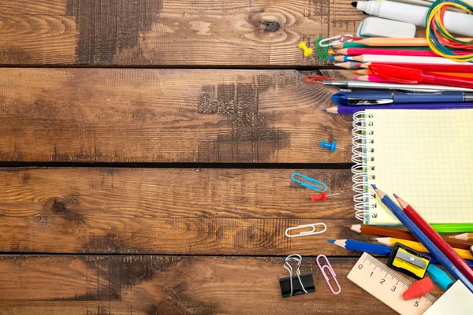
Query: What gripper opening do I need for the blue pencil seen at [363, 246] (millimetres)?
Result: 6 mm.
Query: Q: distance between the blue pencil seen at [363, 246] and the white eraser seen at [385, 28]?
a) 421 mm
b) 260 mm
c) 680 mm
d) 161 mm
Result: d) 161 mm
